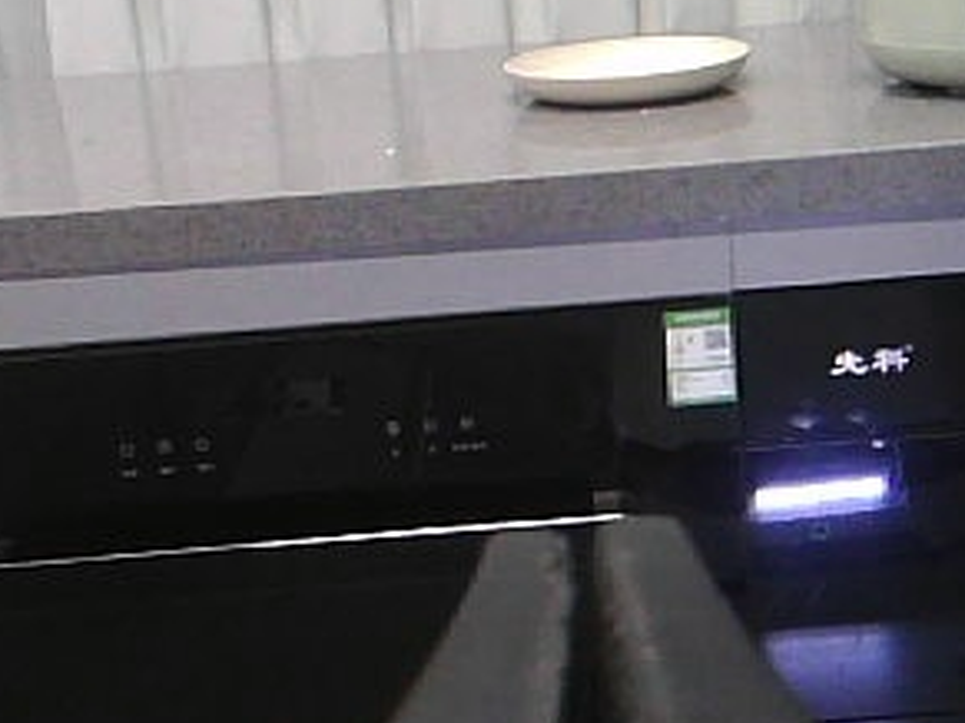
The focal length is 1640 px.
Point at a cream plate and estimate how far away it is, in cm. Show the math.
Position in the image: (654, 67)
Edges: (516, 80), (744, 60)
Span in the image = √((744 − 516)² + (80 − 60)²) = 229 px
Actual span ≈ 18.3 cm
Distance = focal length × actual span ÷ span in the image = 1640 × 18.3 ÷ 229 = 131.1 cm
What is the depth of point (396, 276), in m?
1.04
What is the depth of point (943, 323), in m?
1.04
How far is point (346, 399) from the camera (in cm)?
106.3
